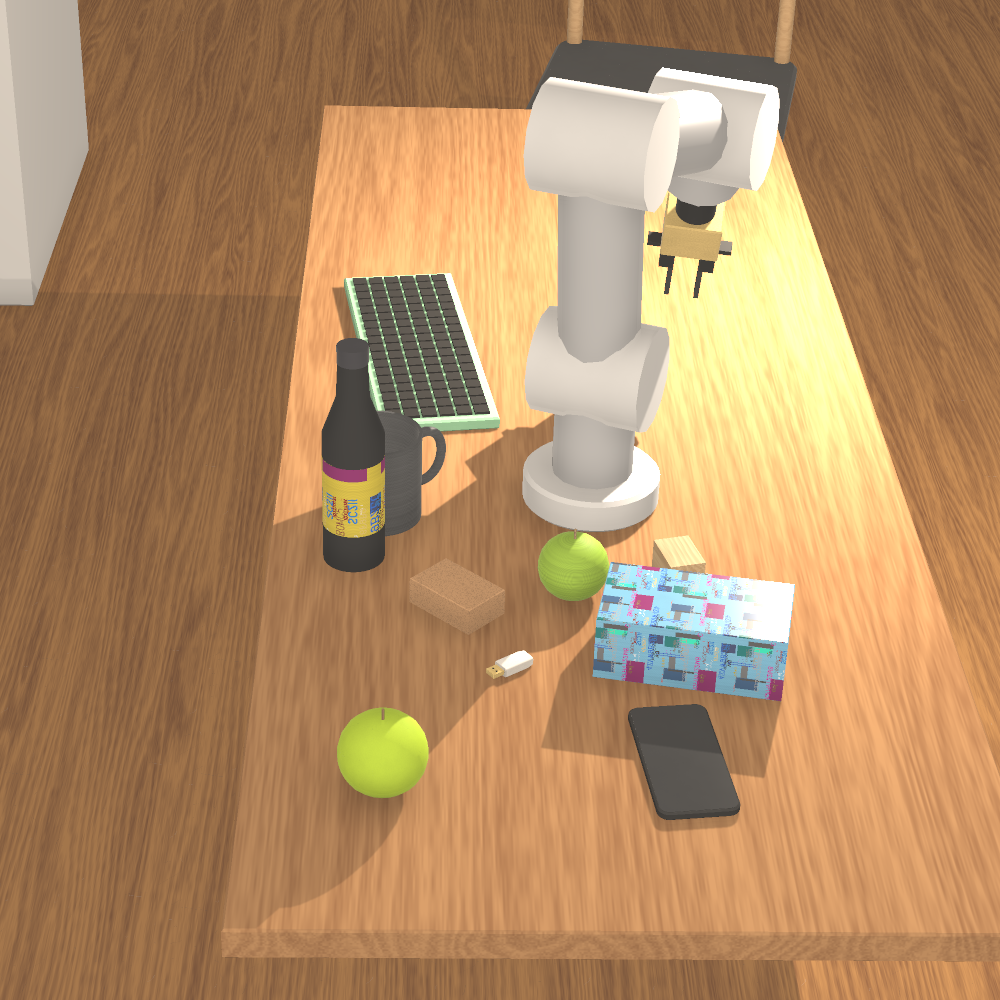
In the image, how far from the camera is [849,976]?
8.505 feet

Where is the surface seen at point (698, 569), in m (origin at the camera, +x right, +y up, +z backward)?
(0.189, -0.066, -2.061)

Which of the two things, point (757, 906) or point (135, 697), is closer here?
point (757, 906)

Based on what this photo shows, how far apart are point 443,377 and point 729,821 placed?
76.5cm

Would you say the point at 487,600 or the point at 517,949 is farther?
the point at 487,600

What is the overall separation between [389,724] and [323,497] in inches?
13.96

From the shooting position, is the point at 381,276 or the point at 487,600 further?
the point at 381,276

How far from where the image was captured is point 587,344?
2.080 meters

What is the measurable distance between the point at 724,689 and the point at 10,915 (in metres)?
1.111

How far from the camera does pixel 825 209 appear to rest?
4.496 metres

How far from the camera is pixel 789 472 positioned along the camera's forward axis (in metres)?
2.277

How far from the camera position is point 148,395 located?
147.43 inches

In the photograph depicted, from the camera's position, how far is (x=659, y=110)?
193.5 centimetres

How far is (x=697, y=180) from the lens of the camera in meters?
2.193

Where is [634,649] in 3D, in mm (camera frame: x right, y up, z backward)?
(120, -133, -1935)

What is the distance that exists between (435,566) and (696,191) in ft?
1.583

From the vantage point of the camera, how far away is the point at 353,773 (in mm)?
1776
